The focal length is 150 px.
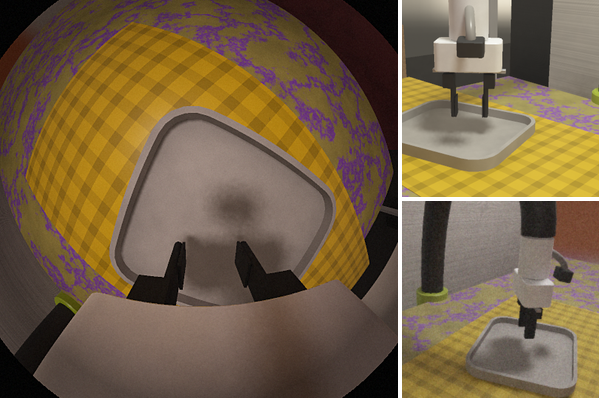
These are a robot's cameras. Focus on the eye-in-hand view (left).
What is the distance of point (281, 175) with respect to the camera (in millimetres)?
139

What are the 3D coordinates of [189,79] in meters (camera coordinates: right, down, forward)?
(-0.011, -0.127, 0.126)

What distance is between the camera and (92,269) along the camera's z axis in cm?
16.5

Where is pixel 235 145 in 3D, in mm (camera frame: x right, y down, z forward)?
(34, -51, 135)

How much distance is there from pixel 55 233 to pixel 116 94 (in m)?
0.218

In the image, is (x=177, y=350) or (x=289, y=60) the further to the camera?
(x=289, y=60)

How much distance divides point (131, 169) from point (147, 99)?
0.076 m

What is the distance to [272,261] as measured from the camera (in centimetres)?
15.6

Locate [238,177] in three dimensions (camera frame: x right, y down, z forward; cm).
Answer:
(3.8, -2.0, 14.0)

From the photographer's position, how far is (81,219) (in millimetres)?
152

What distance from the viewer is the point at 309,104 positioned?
0.419 ft

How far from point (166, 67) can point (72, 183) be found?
178 mm

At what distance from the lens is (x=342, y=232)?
0.155m

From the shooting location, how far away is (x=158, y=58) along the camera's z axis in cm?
12.0

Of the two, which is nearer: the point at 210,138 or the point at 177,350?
the point at 177,350

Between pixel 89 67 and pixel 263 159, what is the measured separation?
264 millimetres

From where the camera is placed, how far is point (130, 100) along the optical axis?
129 mm

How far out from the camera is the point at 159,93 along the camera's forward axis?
129mm

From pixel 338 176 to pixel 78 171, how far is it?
33.4cm

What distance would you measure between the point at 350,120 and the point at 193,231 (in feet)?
0.937
